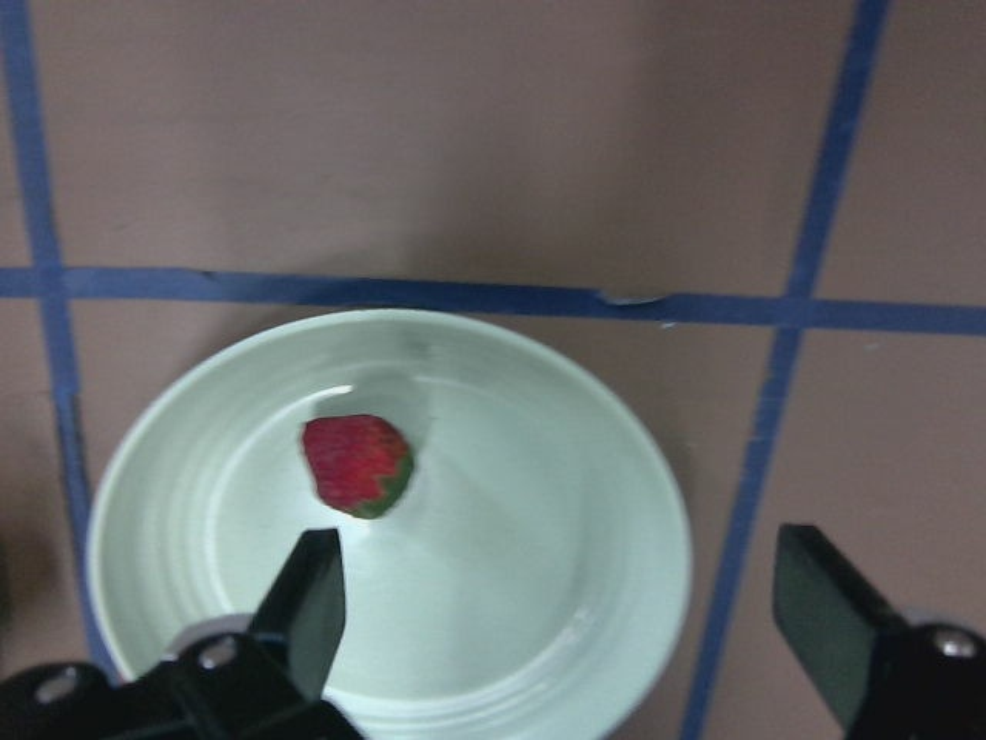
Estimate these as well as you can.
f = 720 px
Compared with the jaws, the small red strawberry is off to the left.
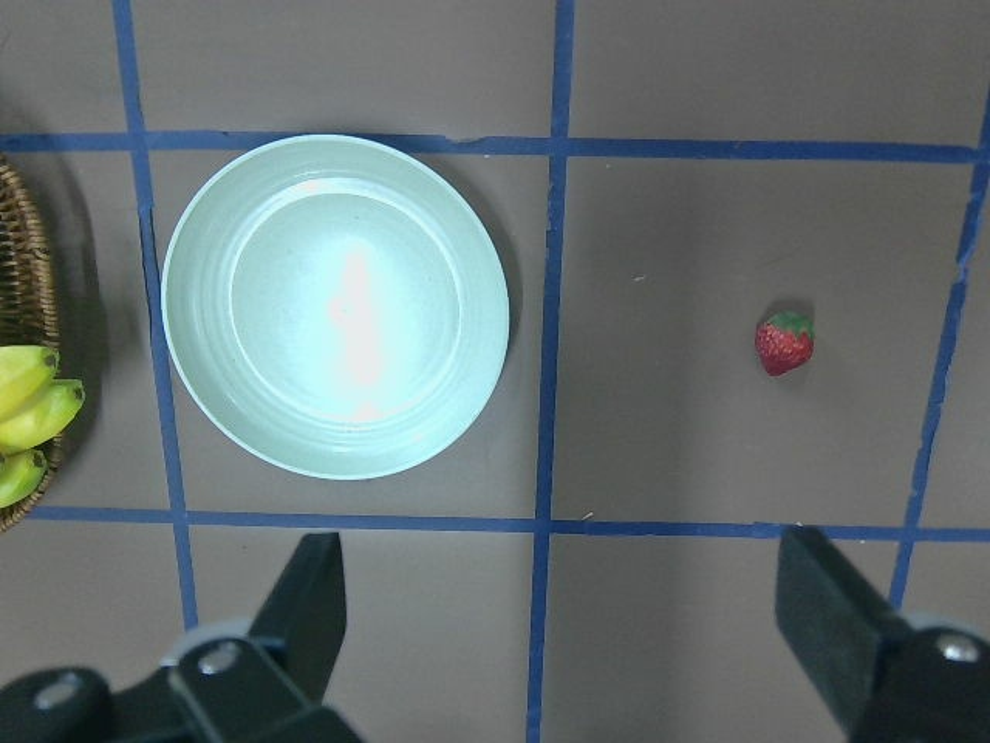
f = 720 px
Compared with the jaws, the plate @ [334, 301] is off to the left.
